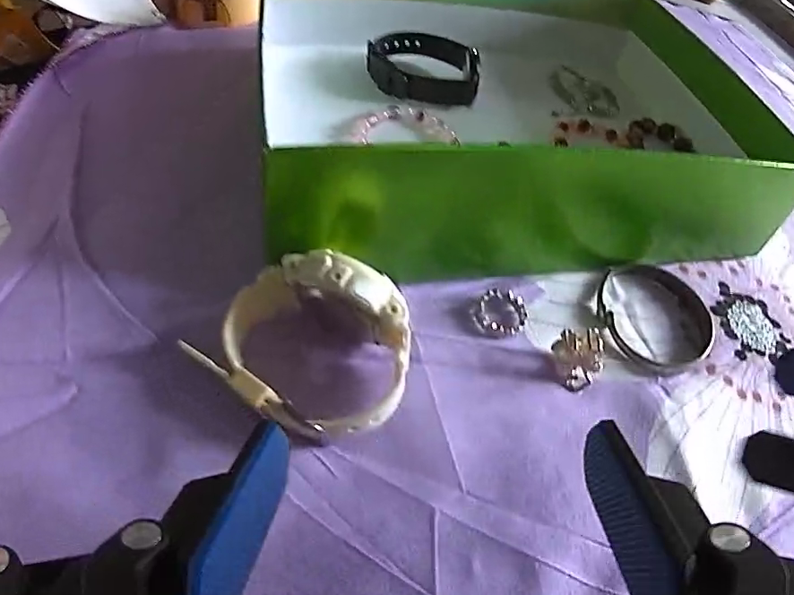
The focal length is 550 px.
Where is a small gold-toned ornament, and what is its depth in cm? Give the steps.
Pixel: (580, 355)
Edge pixels: (577, 331), (577, 391)
Span in pixels = 391 - 331 = 60 px
True span: about 2.5 cm
Depth = focal length * true span / span in pixels = 550 * 2.5 / 60 = 22.9 cm
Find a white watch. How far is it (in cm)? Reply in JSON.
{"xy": [318, 346], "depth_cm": 20.1}
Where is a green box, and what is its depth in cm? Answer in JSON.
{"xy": [524, 207], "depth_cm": 20.5}
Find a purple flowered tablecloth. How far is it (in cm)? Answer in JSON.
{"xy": [121, 220], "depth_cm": 21.7}
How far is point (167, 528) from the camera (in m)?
0.076
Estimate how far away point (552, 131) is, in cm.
32.1
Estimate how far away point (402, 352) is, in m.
0.175
